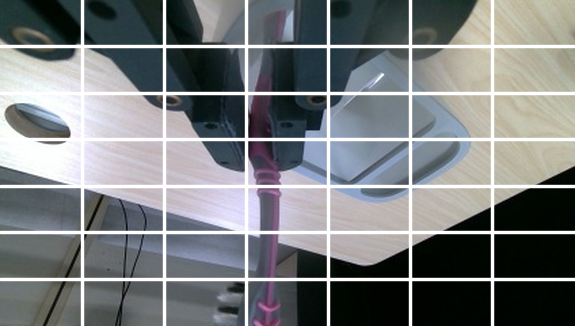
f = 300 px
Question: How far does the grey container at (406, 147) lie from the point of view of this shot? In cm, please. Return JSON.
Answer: {"value_cm": 16.7}

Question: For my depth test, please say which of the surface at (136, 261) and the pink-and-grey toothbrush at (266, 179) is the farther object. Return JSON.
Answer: {"value": "surface at (136, 261)"}

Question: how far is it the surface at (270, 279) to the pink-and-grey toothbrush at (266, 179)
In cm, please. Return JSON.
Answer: {"value_cm": 3.2}

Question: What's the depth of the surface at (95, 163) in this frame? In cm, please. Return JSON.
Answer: {"value_cm": 32.1}

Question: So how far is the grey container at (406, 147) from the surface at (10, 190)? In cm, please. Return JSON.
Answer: {"value_cm": 167.9}

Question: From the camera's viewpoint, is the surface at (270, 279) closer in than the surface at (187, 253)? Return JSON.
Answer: {"value": true}

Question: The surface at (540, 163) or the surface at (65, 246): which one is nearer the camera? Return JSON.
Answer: {"value": "surface at (540, 163)"}

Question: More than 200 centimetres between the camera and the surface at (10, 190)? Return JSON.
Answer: {"value": false}

